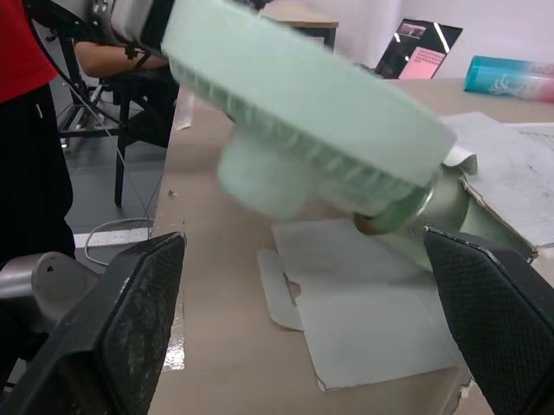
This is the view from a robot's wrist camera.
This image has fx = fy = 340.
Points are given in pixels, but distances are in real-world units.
A straight line from the spot at pixel (290, 334) to the spot at pixel (254, 110) would be 15.0 cm long.
From where the picture was taken, the spot at pixel (460, 238) is about 8.3 cm away.
The front-to-back separation from the spot at pixel (254, 110) back to the spot at pixel (393, 333) is 10.8 cm.
